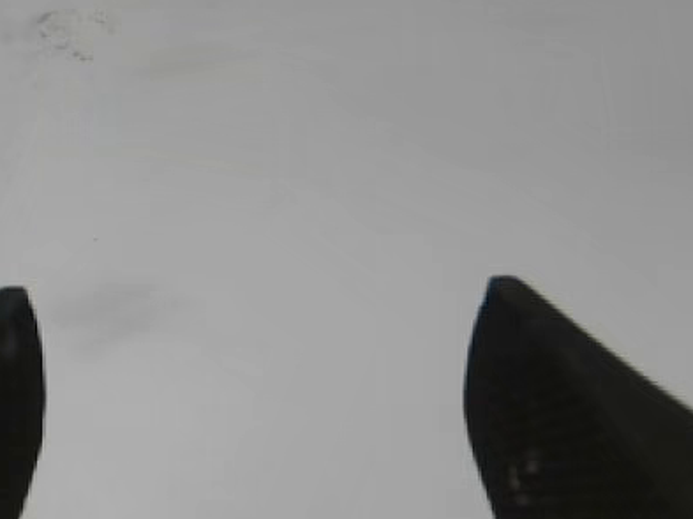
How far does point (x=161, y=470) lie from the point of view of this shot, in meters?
Depth: 0.342 meters.
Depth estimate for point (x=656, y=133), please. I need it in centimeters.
Looks like 43.4 centimeters.
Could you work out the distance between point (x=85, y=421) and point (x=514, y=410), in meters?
Around 0.275 meters.
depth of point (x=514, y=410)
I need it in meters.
Approximately 0.110 meters.
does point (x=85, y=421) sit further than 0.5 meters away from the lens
no
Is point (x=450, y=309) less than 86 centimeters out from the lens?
yes
